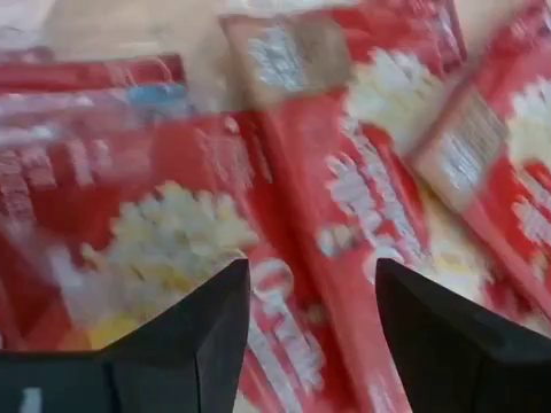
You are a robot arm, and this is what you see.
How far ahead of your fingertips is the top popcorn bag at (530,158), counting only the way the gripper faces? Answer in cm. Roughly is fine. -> 6 centimetres.
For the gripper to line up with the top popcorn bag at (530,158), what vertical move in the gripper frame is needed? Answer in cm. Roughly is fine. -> Up 2 centimetres.
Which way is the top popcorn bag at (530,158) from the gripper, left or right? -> Right.
